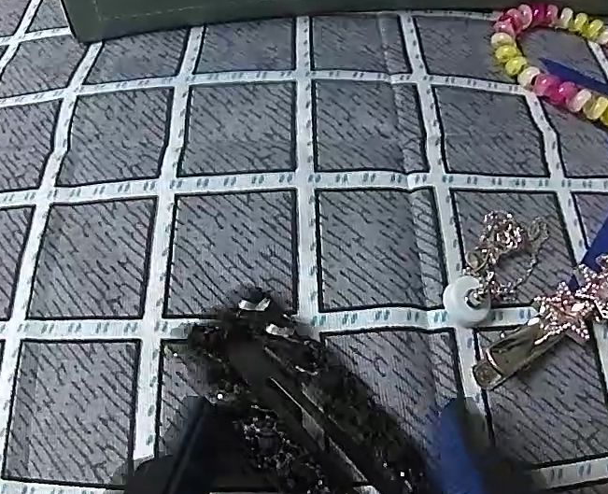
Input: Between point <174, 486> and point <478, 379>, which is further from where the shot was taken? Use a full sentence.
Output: Out of point <478, 379> and point <174, 486>, the one further from the camera is point <478, 379>.
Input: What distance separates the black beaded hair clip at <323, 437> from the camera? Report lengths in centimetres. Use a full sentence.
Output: The black beaded hair clip at <323, 437> lies at roughly 12.0 cm from the camera.
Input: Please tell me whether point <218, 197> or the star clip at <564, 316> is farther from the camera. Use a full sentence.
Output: Of point <218, 197> and the star clip at <564, 316>, the more remote from the camera is point <218, 197>.
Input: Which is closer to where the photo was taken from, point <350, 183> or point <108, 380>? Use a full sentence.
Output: In the depth comparison of point <350, 183> and point <108, 380>, the closer one is point <108, 380>.
